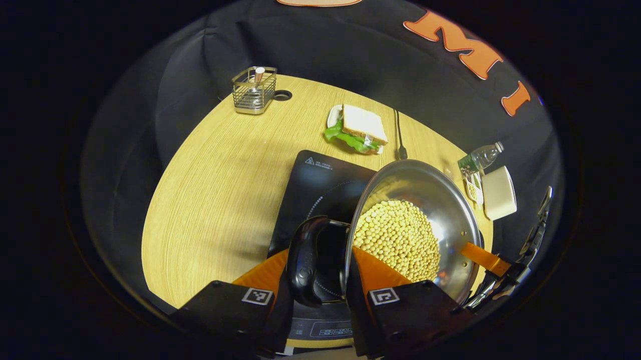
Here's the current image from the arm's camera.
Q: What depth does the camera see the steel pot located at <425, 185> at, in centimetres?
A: 20.0 cm
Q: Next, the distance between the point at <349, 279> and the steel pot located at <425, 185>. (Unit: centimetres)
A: 18.8 cm
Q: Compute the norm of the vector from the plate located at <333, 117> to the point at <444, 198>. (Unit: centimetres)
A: 25.5 cm
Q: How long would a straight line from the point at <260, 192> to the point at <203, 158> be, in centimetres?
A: 12.6 cm
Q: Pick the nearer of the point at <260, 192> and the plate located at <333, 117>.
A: the point at <260, 192>
